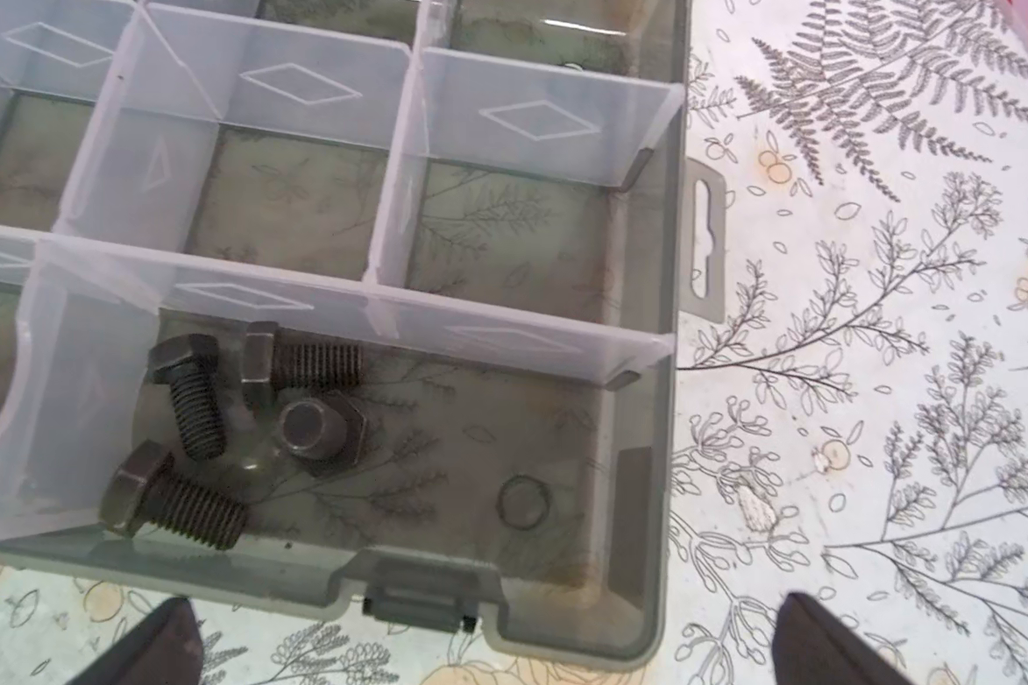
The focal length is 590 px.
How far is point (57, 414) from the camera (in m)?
0.140
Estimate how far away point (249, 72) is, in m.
0.177
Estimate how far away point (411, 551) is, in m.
0.176
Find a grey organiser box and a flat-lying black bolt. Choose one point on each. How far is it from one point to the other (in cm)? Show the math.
Grey organiser box: at (21, 129), depth ≈ 20.5 cm
Flat-lying black bolt: at (150, 494), depth ≈ 15.7 cm
Offset in the image plane ≈ 12.7 cm
Depth offset = 20.5 − 15.7 = 4.8 cm
Straight-line distance = √(offset in the image plane² + depth offset²) = √(12.7² + 4.8²) = 13.6 cm
